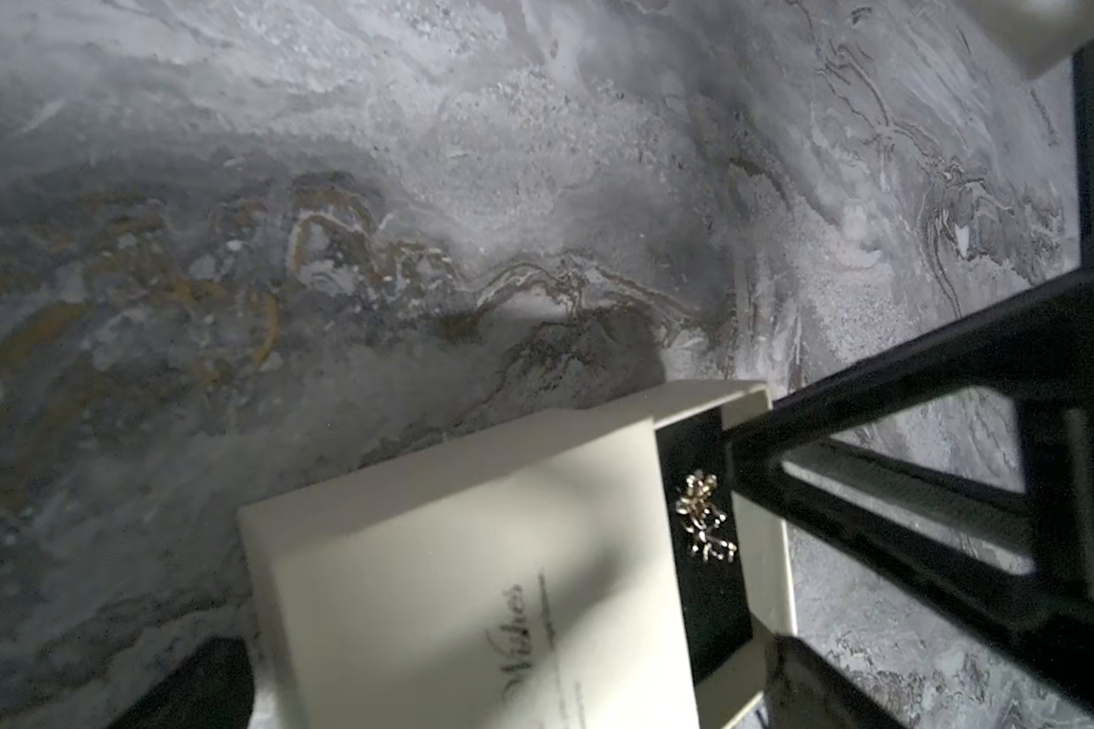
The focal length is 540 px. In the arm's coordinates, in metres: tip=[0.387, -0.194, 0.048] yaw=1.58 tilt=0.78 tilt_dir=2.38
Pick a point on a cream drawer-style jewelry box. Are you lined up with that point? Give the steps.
Cream drawer-style jewelry box: at (516, 647)
Going straight down, the gripper lands at: (509, 671)
Gap right in the picture ≈ 0.000 m
Gap up in the picture ≈ 0.004 m
Picture right, in the arm's axes = (cos(yaw), sin(yaw)) = (cos(1.58), sin(1.58)) = (-0.009, 1.000)
Picture up, in the arm's axes = (-sin(yaw), cos(yaw)) = (-1.000, -0.009)
Move = gap right × picture right + gap up × picture up = 0.000 × (-0.009, 1.000) + 0.004 × (-1.000, -0.009) = (-0.004, 0.000) m
Goal = tip + move = (0.387, -0.194) + (-0.004, 0.000) = (0.383, -0.194) m
Length of the move = √((-0.004)² + 0.000²) = 0.004 m
Lined up (within 0.02 m)? 0.004 < 0.02, so yes
